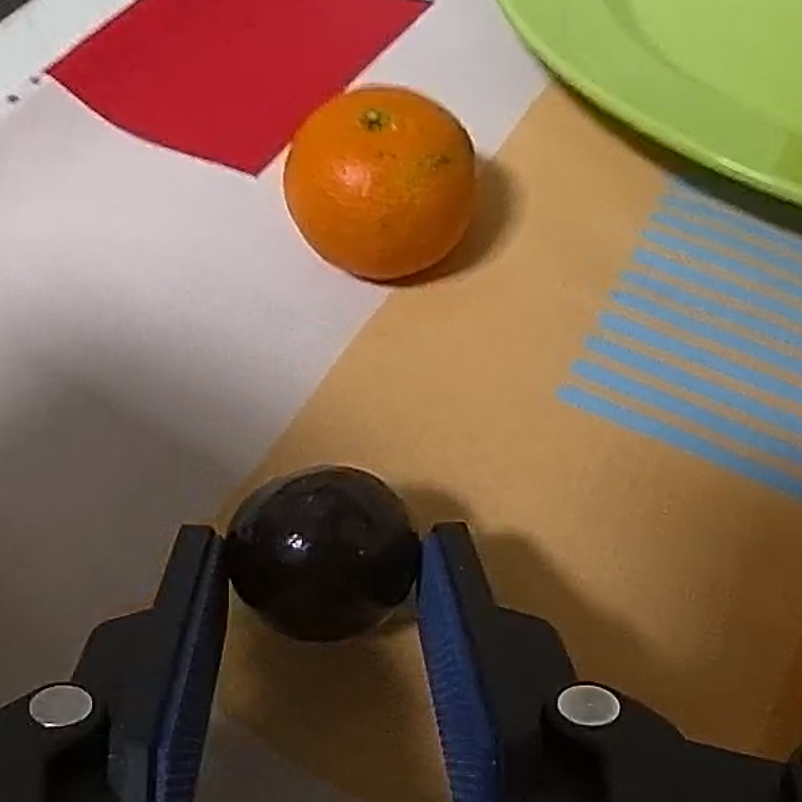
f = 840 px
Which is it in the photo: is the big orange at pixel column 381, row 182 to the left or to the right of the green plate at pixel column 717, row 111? left
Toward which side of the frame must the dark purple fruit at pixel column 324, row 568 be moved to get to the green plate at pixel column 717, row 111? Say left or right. right
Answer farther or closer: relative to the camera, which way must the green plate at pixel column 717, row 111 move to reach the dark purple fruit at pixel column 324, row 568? closer
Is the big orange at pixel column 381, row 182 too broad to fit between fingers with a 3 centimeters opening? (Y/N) Y
